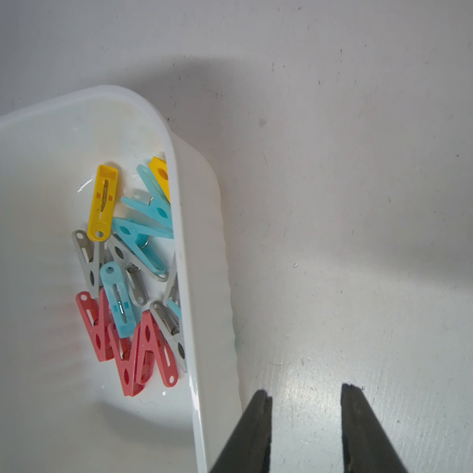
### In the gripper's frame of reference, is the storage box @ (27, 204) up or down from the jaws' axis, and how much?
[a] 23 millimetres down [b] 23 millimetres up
[b]

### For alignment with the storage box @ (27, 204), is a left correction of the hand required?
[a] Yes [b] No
[a]

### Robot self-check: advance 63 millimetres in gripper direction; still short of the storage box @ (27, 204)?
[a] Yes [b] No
[a]

